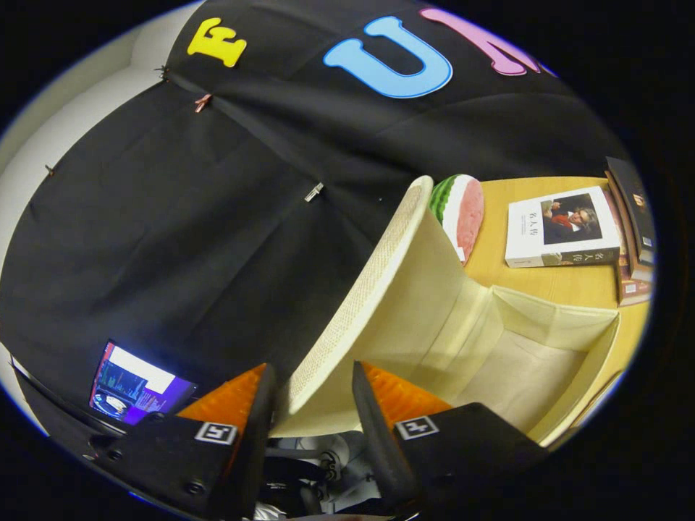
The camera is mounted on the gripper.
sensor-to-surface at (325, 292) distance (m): 1.018
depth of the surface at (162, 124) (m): 0.647
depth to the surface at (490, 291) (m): 0.263
